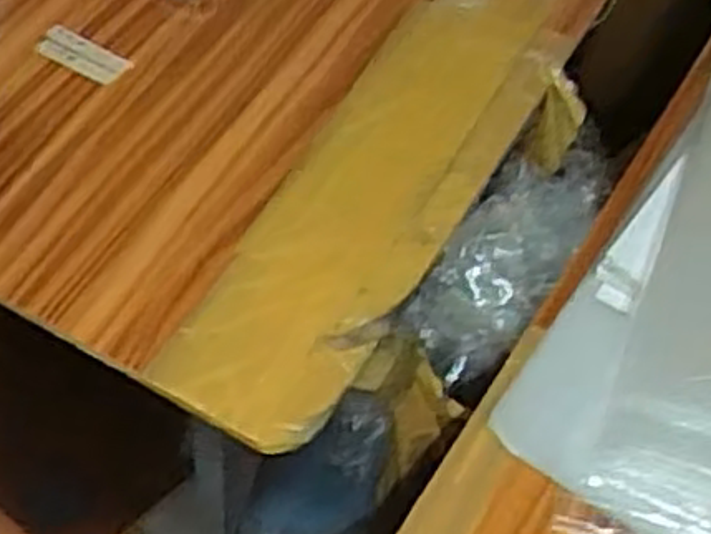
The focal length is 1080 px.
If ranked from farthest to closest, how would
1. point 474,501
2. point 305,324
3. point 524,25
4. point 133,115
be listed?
1. point 524,25
2. point 133,115
3. point 305,324
4. point 474,501

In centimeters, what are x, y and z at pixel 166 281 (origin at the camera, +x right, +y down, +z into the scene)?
(-10.3, 0.8, 58.2)

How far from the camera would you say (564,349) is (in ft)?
1.89

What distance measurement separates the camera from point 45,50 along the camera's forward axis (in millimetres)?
691

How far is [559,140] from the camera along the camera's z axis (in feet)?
2.42

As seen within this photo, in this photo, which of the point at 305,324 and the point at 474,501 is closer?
the point at 474,501

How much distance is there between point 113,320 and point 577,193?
1.098 ft

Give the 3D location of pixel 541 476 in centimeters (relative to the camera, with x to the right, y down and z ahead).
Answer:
(8.9, 10.1, 52.7)

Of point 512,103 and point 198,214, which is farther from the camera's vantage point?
point 512,103

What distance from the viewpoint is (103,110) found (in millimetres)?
666

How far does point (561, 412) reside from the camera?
54.5cm

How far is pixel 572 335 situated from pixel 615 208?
0.11 meters

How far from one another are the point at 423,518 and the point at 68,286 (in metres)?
0.23

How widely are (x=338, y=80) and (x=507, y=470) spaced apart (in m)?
0.30

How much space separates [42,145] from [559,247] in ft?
1.09

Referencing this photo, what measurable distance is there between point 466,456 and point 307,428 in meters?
0.08

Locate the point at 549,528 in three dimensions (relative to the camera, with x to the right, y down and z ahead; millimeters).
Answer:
(91, 123, 515)

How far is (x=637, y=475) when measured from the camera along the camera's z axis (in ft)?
1.71

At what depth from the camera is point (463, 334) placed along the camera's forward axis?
681 mm

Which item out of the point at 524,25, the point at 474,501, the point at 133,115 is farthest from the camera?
the point at 524,25

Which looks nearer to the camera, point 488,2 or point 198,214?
point 198,214

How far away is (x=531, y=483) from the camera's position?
527 millimetres

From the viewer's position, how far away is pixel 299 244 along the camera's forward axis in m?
0.61
